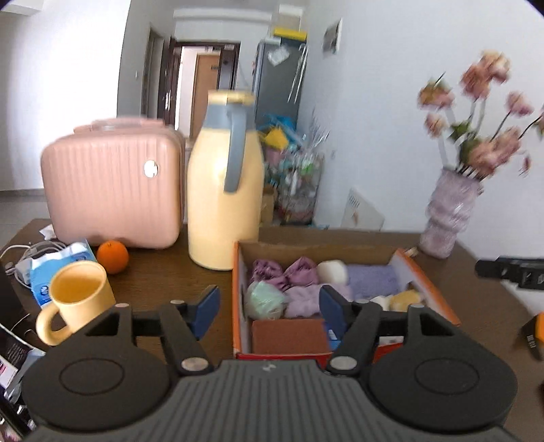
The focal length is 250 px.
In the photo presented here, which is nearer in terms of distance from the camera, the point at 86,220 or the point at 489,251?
the point at 86,220

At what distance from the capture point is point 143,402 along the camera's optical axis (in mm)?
41

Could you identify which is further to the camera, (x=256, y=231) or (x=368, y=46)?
(x=368, y=46)

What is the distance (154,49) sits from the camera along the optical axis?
2.645m

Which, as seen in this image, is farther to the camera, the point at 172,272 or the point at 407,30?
the point at 407,30

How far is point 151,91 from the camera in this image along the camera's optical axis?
120.12 inches

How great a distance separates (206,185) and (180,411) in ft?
1.222

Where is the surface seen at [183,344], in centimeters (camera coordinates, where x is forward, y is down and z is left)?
(6.8, 3.5, 2.7)

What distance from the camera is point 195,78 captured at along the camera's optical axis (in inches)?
155.39

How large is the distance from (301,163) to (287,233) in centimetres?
149.0

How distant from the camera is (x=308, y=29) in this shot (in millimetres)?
2290

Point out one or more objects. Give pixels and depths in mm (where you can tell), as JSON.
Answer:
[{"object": "tall yellow jug", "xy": [221, 190], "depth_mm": 386}, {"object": "white roll", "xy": [333, 271], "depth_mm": 407}, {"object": "yellow mug", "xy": [79, 295], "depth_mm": 295}, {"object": "lavender towel", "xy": [372, 281], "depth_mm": 422}, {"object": "pink case", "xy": [112, 183], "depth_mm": 381}, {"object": "tissue pack", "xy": [45, 271]}]

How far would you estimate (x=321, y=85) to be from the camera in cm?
202.5

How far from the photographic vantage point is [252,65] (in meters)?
3.698

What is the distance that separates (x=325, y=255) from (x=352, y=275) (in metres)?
0.063

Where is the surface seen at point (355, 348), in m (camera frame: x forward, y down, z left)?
(0.066, 0.035, -0.025)

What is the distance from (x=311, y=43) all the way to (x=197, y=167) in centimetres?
272.9

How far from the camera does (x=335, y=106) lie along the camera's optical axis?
1.774 metres
